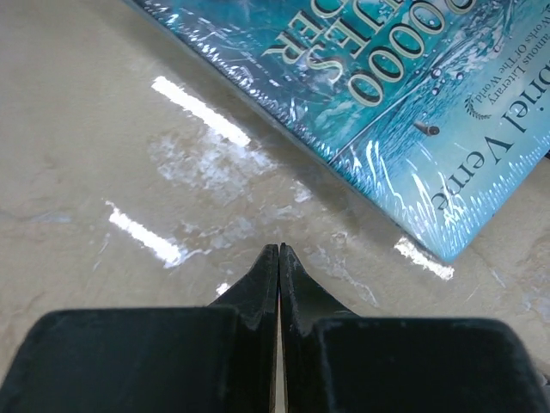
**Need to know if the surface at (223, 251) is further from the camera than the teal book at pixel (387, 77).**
Yes

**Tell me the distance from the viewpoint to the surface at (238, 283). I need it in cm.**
9.9

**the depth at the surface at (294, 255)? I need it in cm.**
12.9

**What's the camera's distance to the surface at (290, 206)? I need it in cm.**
18.6

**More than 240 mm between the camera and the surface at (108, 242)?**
No

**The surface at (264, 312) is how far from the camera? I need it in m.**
0.077

